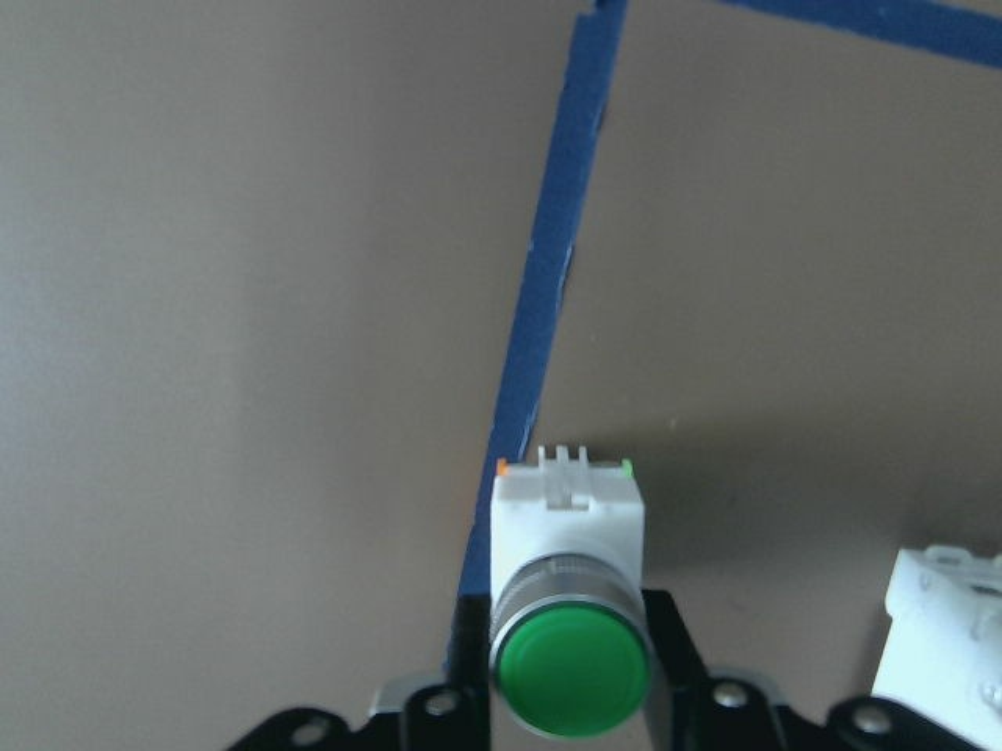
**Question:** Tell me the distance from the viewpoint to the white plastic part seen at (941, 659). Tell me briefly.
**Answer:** 15.9cm or so.

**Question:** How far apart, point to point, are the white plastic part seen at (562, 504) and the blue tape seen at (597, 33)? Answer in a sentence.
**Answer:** The distance is about 9.9cm.

